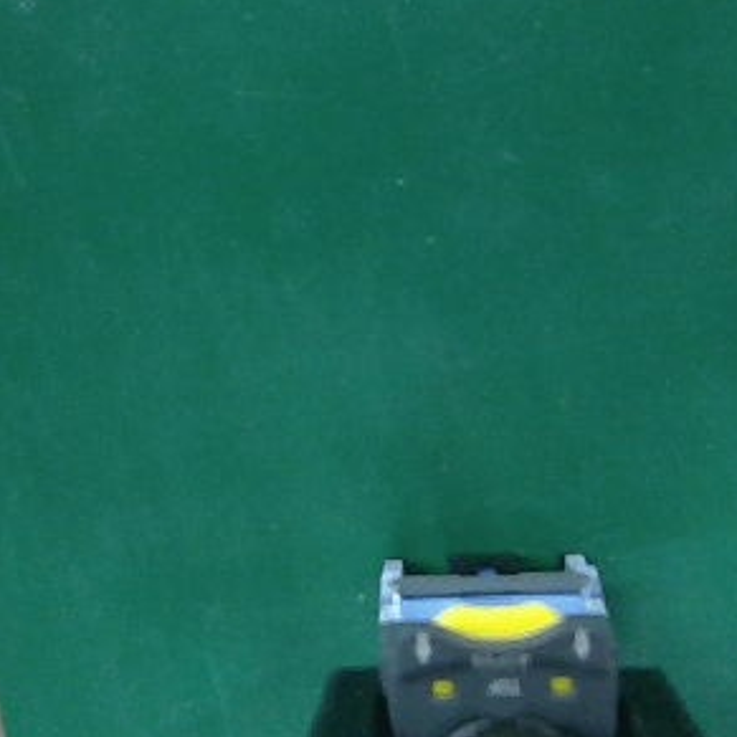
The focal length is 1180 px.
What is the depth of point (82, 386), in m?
0.173
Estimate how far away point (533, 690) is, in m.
0.142
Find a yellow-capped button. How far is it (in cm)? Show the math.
Position in the image: (490, 624)
Opposite edges: (439, 627), (561, 618)
Size in pixels = sqrt((561 - 439)**2 + (627 - 618)**2) = 122 px
True size ~ 1.5 cm
Distance from the camera = focal length * true size / size in pixels = 1180 * 1.5 / 122 = 14.5 cm
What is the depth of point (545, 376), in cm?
17.2
